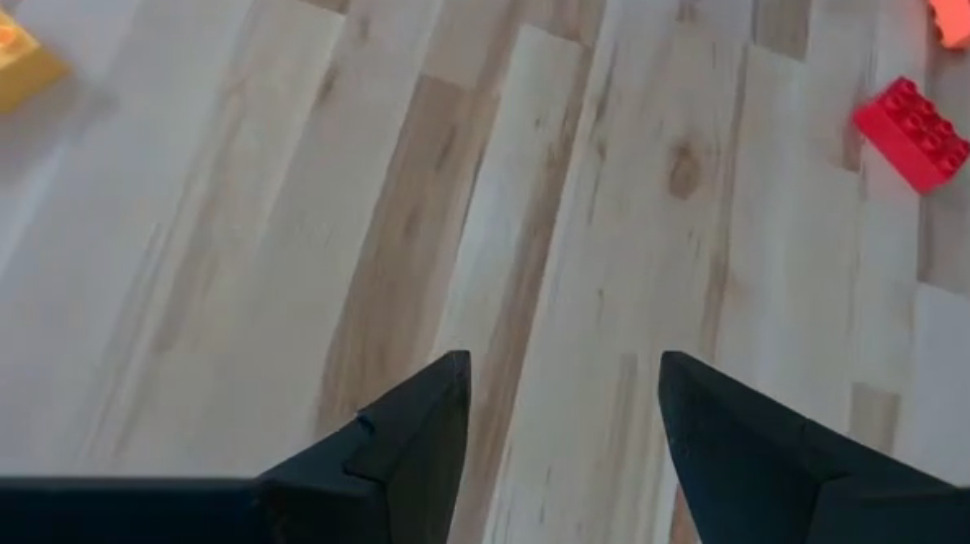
If I draw an arrow from the gripper to the yellow-orange block at (30,67), does it point right or left?
A: left B: right
A

Scanning the picture left to right like English text, which would you reach first, the yellow-orange block at (30,67) or the red block at (907,129)?
A: the yellow-orange block B: the red block
A

Suppose a grasp at the current spot misses the red block at (907,129). Seen from the camera, which side of the empty grasp is the red block at (907,129) on, right or left?
A: left B: right
B

